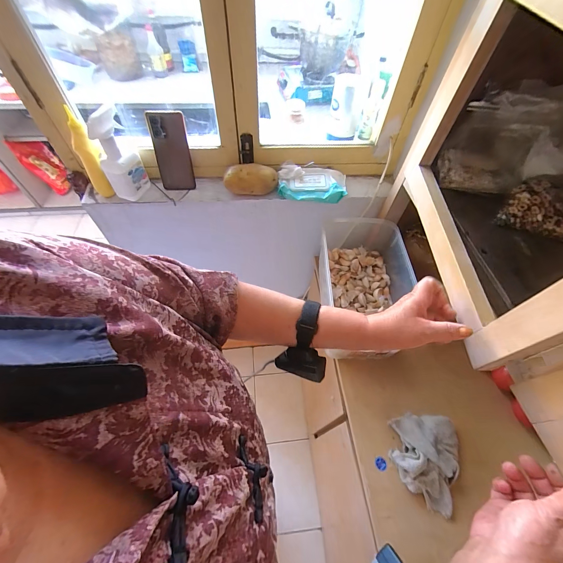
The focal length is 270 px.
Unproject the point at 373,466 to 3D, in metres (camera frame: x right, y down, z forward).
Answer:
(0.186, 0.374, 0.546)

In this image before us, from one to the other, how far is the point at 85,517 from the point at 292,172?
0.662 metres

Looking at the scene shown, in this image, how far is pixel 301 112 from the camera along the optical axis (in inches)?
27.90

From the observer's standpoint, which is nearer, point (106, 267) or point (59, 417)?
point (59, 417)

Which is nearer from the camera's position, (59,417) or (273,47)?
(59,417)

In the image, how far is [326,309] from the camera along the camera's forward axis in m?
0.368

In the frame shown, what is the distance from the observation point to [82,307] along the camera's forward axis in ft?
0.611

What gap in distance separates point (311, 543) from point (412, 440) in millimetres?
820

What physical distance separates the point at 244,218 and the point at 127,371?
585 mm

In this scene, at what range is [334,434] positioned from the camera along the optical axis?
3.806 feet

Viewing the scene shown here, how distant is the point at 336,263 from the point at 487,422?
470mm

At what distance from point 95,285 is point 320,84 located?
1440mm

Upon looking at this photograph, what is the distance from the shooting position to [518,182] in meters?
0.508

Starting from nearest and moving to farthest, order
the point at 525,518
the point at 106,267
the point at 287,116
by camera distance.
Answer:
the point at 106,267
the point at 525,518
the point at 287,116

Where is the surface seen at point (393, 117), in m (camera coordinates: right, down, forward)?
(0.257, -0.378, 0.621)

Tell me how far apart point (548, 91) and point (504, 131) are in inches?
4.14

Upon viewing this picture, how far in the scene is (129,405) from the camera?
6.31 inches

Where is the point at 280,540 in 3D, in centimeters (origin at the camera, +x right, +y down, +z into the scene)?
(-0.2, 97.5, 101.5)

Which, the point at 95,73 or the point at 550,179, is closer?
the point at 550,179

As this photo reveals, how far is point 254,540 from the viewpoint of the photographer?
0.208m

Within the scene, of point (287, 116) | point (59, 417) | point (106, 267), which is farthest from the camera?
point (287, 116)

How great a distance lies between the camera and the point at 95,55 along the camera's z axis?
4.817ft

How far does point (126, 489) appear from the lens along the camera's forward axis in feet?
0.516
